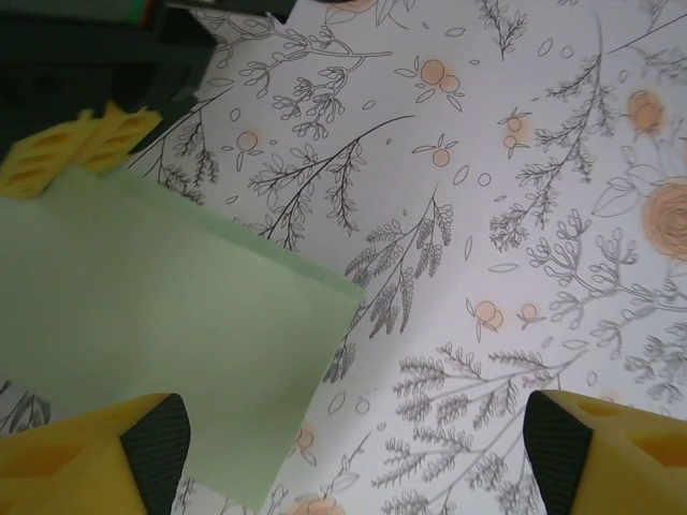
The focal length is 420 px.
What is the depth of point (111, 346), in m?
0.14
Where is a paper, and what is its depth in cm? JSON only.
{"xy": [130, 300], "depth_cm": 13.7}
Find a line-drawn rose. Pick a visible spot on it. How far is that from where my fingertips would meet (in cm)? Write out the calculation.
Where the fingertips would meet: at (355, 411), depth ≈ 9.4 cm
Line-drawn rose: at (663, 211), depth ≈ 19.9 cm
Forward = object depth - fingertip depth = 19.9 - 9.4 = 10.5 cm
Right of the fingertips ≈ 15.1 cm
Down from the fingertips ≈ -5.7 cm
Distance = √(forward² + right² + down²) = √(10.5² + 15.1² + (-5.7)²) = 19.3 cm
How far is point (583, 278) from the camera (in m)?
0.19
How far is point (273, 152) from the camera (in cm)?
19.1
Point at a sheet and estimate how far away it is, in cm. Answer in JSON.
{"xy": [483, 155], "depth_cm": 19.7}
